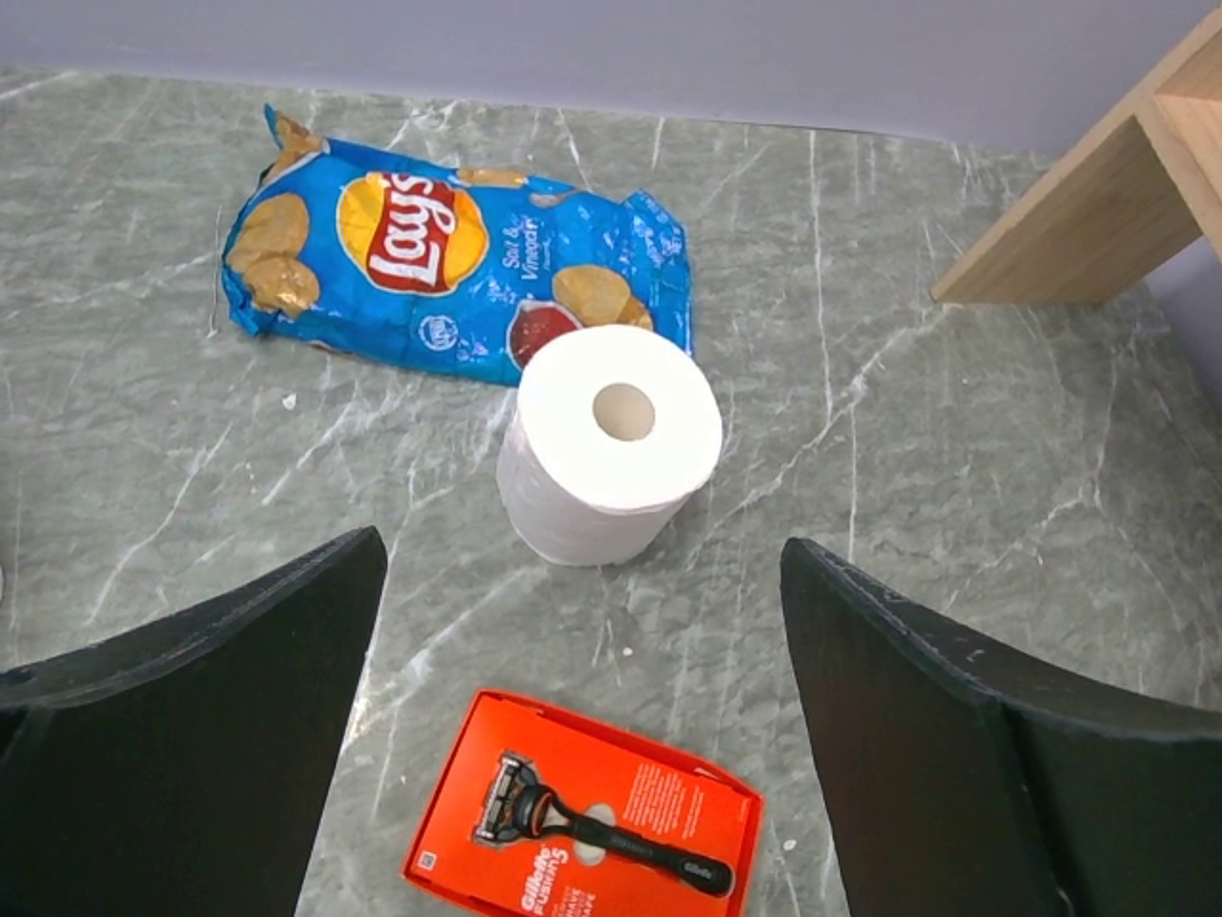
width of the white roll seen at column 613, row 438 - 14.4 centimetres
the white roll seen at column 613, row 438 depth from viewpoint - 41.3 centimetres
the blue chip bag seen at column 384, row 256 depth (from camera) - 47.5 centimetres
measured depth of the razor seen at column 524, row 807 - 38.6 centimetres
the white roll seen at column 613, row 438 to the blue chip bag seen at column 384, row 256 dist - 19.7 centimetres
